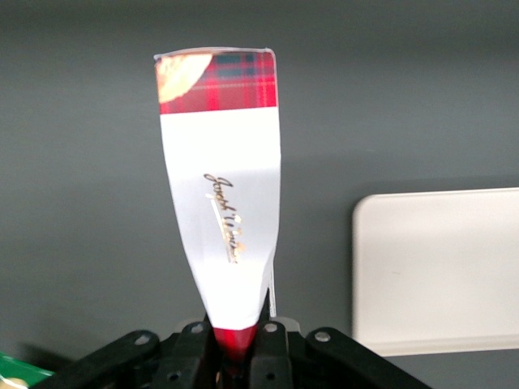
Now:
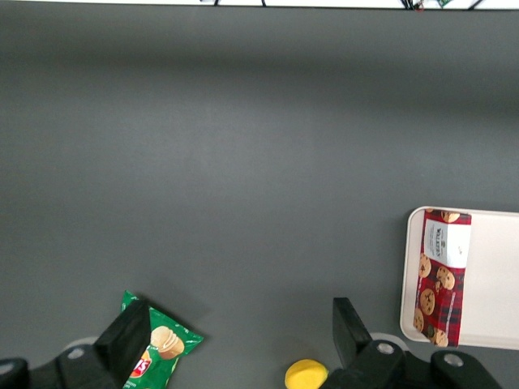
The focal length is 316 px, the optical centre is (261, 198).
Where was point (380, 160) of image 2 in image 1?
[325, 139]
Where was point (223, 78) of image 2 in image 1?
[80, 47]
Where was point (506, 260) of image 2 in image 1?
[500, 246]
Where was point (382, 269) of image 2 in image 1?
[343, 282]
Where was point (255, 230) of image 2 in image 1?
[170, 256]
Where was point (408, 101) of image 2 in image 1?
[356, 48]
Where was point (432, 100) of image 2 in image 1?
[391, 41]
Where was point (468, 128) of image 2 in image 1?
[444, 77]
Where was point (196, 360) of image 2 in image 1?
out of view
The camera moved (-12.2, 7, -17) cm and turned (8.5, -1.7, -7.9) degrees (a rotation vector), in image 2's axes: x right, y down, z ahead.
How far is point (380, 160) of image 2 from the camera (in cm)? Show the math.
In image 1: (325, 139)
Lens distortion: small
Corrected for the turn = (325, 139) rotated by (-8.5, 1.7, 7.9) degrees = (338, 196)
Shift in x = 338 - 380 = -42 px
Pixels from centre = 338 - 261 = 77 px
Depth = (focal length * move right - pixels from centre * move ahead) / shift = (316 * (-12.2) - 77 * (-17)) / (-42) = (-3855.2 - (-1309)) / (-42) = -2546.2 / (-42) = 60.6 cm
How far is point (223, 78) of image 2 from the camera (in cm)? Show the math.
In image 1: (80, 47)
Lens distortion: small
Corrected for the turn = (80, 47) rotated by (-8.5, 1.7, 7.9) degrees = (120, 82)
Shift in x = 120 - 223 = -103 px
Pixels from centre = 120 - 261 = -141 px
Depth = (focal length * move right - pixels from centre * move ahead) / shift = (316 * (-12.2) - (-141) * (-17)) / (-103) = (-3855.2 - 2397) / (-103) = -6252.2 / (-103) = 60.7 cm
